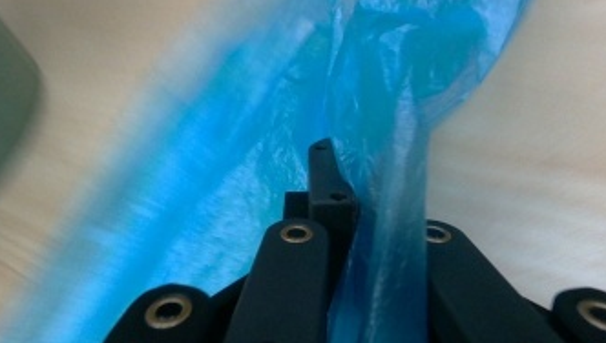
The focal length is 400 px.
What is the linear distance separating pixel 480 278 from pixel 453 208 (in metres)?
0.07

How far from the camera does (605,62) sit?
15.2 cm

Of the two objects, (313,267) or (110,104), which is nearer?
(313,267)

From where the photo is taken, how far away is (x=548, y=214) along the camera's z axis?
0.419 feet

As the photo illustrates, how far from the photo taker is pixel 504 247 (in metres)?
0.12

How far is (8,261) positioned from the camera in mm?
147

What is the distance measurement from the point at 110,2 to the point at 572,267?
24.3cm

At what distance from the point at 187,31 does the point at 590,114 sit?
0.18 meters

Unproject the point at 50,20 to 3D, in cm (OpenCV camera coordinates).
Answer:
(-14.0, -8.3, 21.4)

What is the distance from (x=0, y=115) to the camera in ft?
0.57

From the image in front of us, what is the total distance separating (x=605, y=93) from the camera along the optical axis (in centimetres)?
14.5

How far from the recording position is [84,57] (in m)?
0.20

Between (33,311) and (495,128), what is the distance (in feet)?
0.55

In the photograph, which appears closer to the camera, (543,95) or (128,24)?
(543,95)

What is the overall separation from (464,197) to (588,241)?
0.123 feet

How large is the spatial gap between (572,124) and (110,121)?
0.18 metres

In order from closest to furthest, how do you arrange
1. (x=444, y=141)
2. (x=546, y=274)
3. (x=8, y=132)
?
(x=546, y=274), (x=444, y=141), (x=8, y=132)

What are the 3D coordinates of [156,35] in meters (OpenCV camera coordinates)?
(-0.074, -0.069, 0.196)

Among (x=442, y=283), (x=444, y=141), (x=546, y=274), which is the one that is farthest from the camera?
(x=444, y=141)

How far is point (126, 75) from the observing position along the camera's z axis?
0.18 m

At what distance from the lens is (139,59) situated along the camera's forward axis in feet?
0.62

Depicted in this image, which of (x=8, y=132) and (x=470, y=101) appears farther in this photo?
(x=8, y=132)

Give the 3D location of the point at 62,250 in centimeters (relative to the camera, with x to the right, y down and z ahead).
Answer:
(-8.4, 2.8, 14.0)
